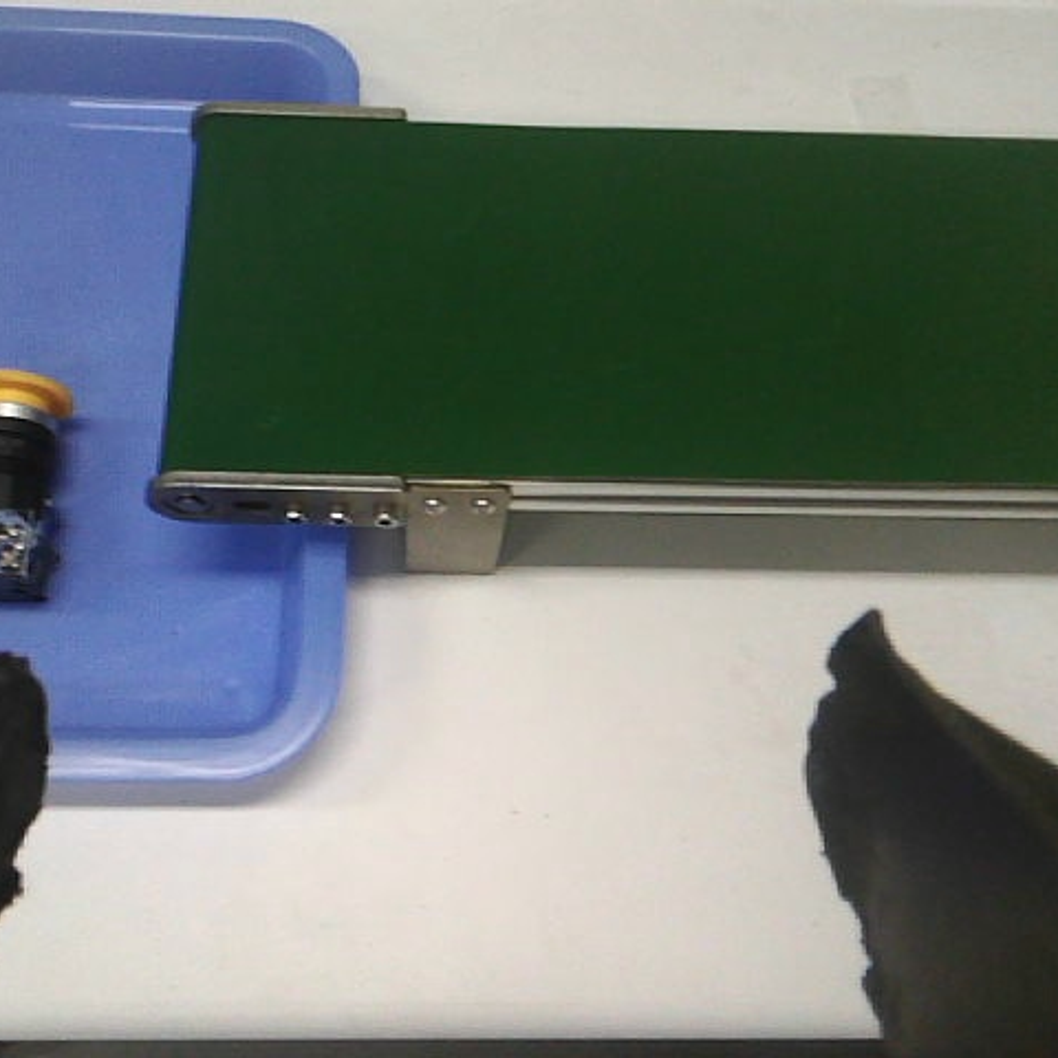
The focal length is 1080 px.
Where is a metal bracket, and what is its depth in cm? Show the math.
Pixel: (455, 530)
Endpoints: (408, 526), (505, 526)
Size in pixels = 505 − 408 = 97 px
Actual size ≈ 3.2 cm
Distance from the camera = focal length × actual size ÷ size in pixels = 1080 × 3.2 ÷ 97 = 35.6 cm
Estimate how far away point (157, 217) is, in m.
0.459
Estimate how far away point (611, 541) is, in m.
0.407
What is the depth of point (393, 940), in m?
0.343
